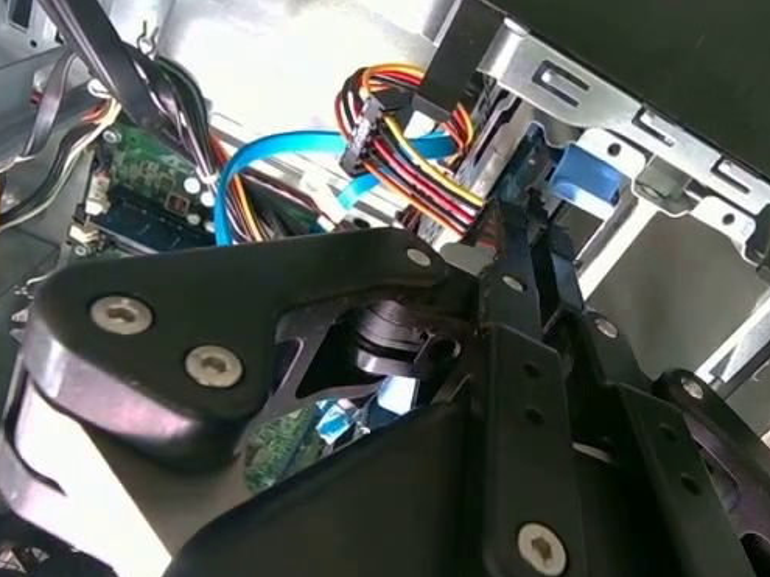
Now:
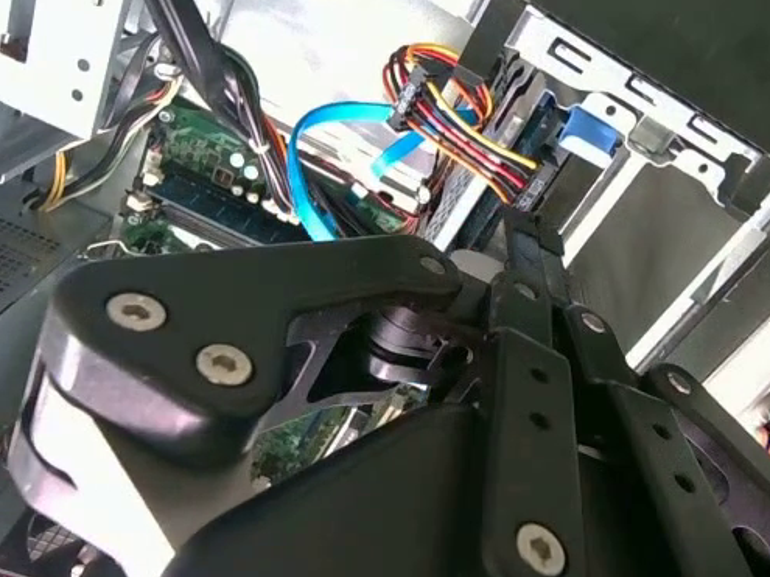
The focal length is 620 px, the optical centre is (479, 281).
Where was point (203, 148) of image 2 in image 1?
[154, 171]
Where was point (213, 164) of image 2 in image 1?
[167, 189]
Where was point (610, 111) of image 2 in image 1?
[613, 150]
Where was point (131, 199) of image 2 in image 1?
[74, 229]
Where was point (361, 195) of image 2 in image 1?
[328, 227]
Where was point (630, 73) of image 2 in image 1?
[639, 106]
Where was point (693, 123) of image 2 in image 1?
[718, 168]
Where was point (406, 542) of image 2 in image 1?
on the gripper
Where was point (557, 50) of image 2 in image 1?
[545, 76]
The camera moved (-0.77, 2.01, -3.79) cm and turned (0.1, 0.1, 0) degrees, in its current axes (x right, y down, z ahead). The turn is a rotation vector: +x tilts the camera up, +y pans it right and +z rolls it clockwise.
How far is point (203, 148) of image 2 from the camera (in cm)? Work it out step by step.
Same point in image 1: (154, 171)
Lens distortion: small
With the camera's turn undone = (154, 171) rotated by (-0.1, -0.1, 0) degrees = (153, 172)
Parallax in x = 153 − 203 = -50 px
Pixels from centre = 153 − 479 = -326 px
Depth = (focal length × move right − pixels from centre × move ahead) ÷ parallax = (620 × (-0.77) − (-326) × (-3.79)) ÷ (-50) = (-477.4 − 1235.54) ÷ (-50) = -1712.94 ÷ (-50) = 34.3 cm
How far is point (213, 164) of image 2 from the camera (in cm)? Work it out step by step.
Same point in image 1: (167, 189)
Lens distortion: small
With the camera's turn undone = (167, 189) rotated by (-0.1, -0.1, 0) degrees = (166, 190)
Parallax in x = 166 − 213 = -47 px
Pixels from centre = 166 − 479 = -313 px
Depth = (focal length × move right − pixels from centre × move ahead) ÷ parallax = (620 × (-0.77) − (-313) × (-3.79)) ÷ (-47) = (-477.4 − 1186.27) ÷ (-47) = -1663.67 ÷ (-47) = 35.4 cm
